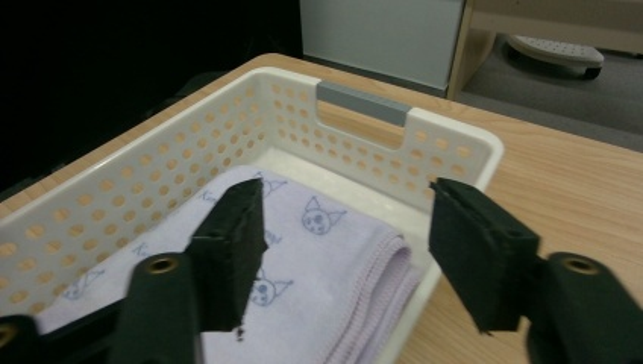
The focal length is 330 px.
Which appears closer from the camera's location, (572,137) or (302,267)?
(302,267)

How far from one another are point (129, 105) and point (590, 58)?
5.792ft

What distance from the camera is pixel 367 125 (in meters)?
0.352

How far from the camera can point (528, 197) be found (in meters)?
0.268

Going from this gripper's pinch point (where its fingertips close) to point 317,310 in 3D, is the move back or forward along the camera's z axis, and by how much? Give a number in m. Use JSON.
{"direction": "forward", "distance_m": 0.081}

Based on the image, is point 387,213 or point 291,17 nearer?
point 387,213

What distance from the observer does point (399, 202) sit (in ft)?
0.884

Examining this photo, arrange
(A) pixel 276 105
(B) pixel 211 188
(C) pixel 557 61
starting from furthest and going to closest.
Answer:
(C) pixel 557 61 > (A) pixel 276 105 > (B) pixel 211 188

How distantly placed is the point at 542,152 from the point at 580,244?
0.103 metres

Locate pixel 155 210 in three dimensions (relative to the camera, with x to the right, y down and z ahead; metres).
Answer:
(-0.127, 0.022, 0.253)

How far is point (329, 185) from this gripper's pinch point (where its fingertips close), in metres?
0.178

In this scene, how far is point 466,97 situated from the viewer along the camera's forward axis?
1.379 metres

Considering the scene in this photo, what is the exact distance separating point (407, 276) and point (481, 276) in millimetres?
140

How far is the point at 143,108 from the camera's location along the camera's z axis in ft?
3.585

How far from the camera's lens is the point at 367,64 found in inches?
55.95

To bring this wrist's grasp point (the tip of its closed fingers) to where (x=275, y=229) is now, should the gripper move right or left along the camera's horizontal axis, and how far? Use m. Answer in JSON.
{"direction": "left", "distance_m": 0.040}

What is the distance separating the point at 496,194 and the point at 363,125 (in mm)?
147

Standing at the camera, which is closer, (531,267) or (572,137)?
(531,267)

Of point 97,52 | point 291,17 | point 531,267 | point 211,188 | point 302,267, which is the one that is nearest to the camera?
point 531,267

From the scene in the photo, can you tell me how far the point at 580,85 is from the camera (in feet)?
4.510

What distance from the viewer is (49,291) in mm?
210

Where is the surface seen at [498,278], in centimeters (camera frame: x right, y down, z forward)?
(3.8, 2.1, 7.0)

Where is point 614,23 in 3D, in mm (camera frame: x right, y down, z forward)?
(857, -461, 957)

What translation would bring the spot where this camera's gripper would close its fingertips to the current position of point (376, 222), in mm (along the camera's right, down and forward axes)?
(27, 19, 99)

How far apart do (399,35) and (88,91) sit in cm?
107.5

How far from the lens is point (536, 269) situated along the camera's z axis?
0.227 ft

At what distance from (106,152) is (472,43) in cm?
134.4
